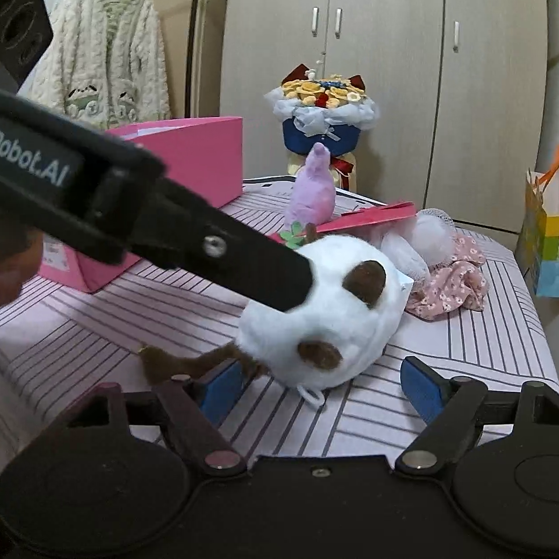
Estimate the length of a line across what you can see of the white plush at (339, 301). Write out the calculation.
Physical size ≈ 7.5 cm
Endpoints: (272, 373), (384, 255)
Size in pixels = √((384 - 272)² + (373 - 255)²) = 163 px
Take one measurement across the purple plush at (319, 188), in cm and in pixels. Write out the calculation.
Physical size ≈ 3.8 cm
Endpoints: (295, 181), (335, 193)
Size in pixels = √((335 - 295)² + (193 - 181)²) = 42 px
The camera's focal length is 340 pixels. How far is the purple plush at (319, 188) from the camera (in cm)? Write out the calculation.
Depth = focal length × physical size / size in pixels = 340 × 3.8 / 42 = 30.8 cm
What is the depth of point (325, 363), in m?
0.14
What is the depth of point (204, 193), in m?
0.35
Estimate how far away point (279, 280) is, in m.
0.10
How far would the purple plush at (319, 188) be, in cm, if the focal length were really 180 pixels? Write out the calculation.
Depth = focal length × physical size / size in pixels = 180 × 3.8 / 42 = 16.3 cm
